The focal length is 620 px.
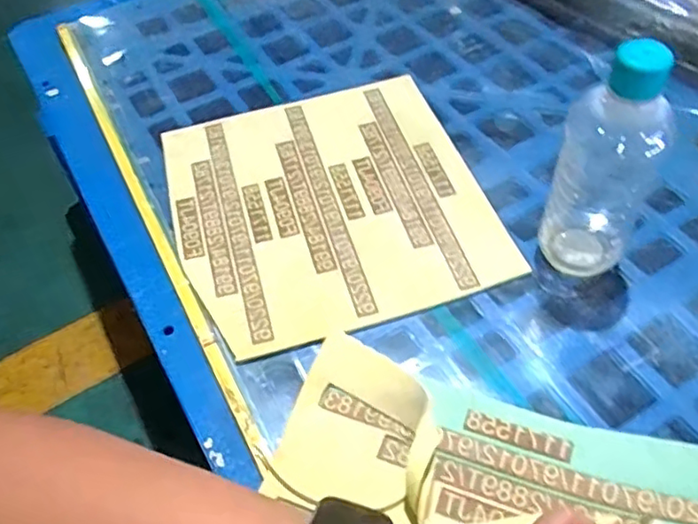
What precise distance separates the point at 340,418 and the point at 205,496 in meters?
0.154

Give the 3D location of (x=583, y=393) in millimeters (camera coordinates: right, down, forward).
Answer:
(159, 89, 421)

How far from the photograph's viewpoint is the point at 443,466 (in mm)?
383

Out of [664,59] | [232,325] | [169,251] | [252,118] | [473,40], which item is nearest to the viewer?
[664,59]

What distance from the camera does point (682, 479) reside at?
0.361 m

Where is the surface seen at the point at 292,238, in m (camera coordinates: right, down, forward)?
(-0.046, -0.019, 0.510)

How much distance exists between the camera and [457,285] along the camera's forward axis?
47.0 cm

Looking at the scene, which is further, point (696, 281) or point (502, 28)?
point (502, 28)

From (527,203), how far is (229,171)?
25.9 cm

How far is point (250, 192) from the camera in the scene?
539 millimetres

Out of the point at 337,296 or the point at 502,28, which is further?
the point at 502,28

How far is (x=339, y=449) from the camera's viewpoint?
15.54 inches

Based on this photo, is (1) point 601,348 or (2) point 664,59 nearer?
(2) point 664,59

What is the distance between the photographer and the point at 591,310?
1.496 feet

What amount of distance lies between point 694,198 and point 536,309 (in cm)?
17.8

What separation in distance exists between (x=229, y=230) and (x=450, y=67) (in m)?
0.295

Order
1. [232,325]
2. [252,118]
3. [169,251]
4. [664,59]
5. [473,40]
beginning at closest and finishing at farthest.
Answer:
[664,59], [232,325], [169,251], [252,118], [473,40]

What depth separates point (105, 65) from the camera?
0.704 m

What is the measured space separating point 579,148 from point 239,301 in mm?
264

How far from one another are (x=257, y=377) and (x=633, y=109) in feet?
0.964

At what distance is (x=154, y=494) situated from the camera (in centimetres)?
26.0

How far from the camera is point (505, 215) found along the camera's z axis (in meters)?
0.519

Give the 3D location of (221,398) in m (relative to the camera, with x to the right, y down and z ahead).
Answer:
(-0.088, 0.094, 0.426)
